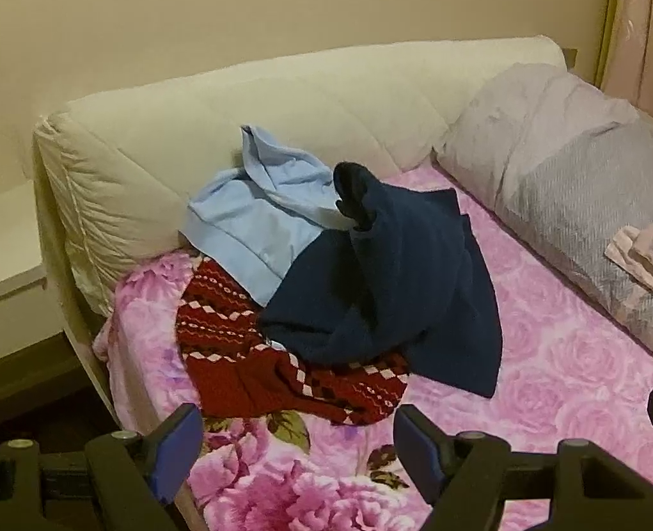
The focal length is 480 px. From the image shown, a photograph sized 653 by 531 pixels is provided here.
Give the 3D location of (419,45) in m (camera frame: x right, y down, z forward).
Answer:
(0.245, -0.570, 1.127)

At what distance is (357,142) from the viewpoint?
3.456 feet

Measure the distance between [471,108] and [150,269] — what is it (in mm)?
850

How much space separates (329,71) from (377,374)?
66.8 cm

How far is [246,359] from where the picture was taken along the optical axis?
0.657 m

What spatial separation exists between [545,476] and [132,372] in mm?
755

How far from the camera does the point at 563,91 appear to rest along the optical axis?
1092 millimetres

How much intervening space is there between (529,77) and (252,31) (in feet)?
2.321

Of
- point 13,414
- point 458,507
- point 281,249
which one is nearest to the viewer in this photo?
point 458,507

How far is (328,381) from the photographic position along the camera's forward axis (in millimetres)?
646

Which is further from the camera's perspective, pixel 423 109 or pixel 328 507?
pixel 423 109

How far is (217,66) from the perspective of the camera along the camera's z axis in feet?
3.168

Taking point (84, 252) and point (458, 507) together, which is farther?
point (84, 252)

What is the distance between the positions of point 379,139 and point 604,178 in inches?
20.31

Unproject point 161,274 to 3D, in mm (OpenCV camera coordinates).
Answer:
(-307, 15, 855)

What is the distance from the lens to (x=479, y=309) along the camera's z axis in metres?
0.764

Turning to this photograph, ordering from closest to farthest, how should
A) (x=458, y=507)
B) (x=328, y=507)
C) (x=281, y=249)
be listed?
(x=458, y=507) < (x=328, y=507) < (x=281, y=249)

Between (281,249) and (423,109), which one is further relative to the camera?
(423,109)

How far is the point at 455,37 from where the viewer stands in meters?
1.285

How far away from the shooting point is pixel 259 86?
0.907 m

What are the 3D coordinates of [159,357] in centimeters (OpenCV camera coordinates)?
(-26.0, 14.2, 70.3)

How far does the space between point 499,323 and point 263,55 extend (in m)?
0.757

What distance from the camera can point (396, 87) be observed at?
3.489 ft
